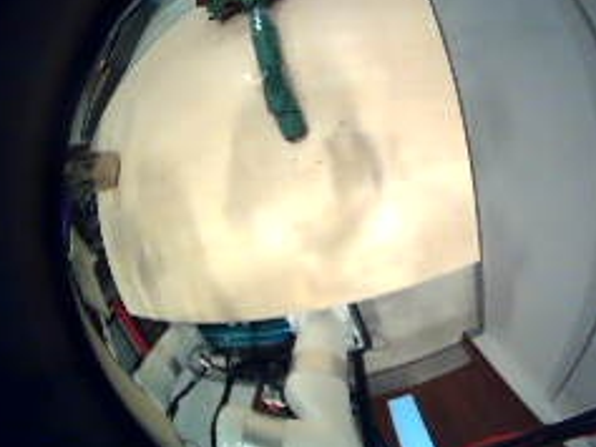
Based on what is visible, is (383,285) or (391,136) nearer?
(391,136)

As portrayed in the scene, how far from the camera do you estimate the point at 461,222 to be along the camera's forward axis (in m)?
0.247

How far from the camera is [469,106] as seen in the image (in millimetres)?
191

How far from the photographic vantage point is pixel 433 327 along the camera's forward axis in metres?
0.972

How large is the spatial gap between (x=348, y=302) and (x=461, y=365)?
157.6 cm

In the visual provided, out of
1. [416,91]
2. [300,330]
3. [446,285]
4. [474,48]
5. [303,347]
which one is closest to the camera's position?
[474,48]

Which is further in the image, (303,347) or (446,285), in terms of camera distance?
(446,285)

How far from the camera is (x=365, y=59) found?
0.783ft

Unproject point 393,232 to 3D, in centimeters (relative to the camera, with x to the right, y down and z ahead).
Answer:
(15.3, 1.7, 28.6)

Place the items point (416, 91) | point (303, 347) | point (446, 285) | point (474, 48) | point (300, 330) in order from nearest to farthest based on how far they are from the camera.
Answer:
point (474, 48)
point (416, 91)
point (303, 347)
point (300, 330)
point (446, 285)

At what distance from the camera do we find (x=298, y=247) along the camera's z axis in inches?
13.13

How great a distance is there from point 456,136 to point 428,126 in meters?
0.057

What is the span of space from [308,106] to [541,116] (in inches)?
13.00

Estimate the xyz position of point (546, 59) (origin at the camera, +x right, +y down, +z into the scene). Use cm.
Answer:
(19.9, -16.6, 2.1)

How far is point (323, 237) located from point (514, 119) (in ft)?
1.119

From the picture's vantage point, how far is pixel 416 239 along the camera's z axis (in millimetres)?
278

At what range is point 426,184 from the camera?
253 millimetres

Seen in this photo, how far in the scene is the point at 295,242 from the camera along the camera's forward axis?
1.091ft

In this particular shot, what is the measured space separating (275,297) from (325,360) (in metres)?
0.144

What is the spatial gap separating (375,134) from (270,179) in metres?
0.184

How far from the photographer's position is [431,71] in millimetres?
207

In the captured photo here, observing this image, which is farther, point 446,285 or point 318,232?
point 446,285

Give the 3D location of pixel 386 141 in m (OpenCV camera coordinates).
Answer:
(0.127, -0.130, 0.258)
